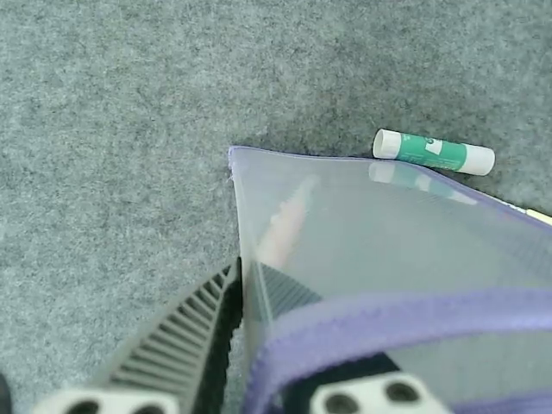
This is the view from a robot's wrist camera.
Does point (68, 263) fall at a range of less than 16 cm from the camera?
No
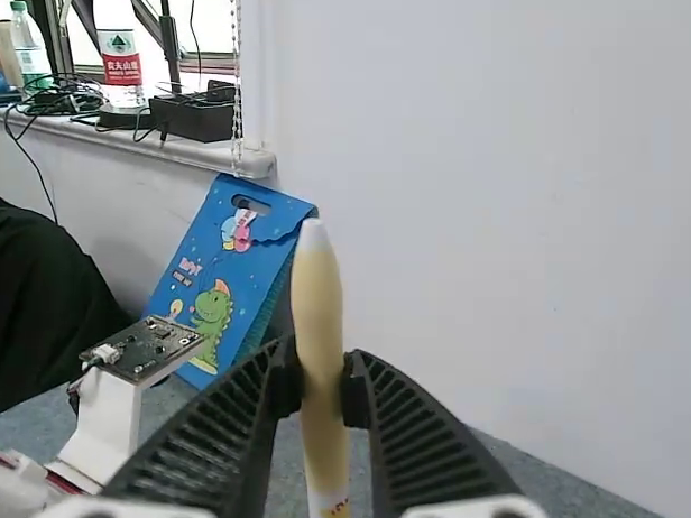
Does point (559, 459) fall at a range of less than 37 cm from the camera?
No
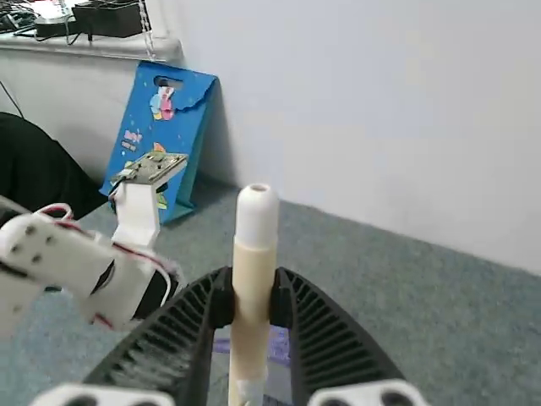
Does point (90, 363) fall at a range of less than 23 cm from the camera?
No
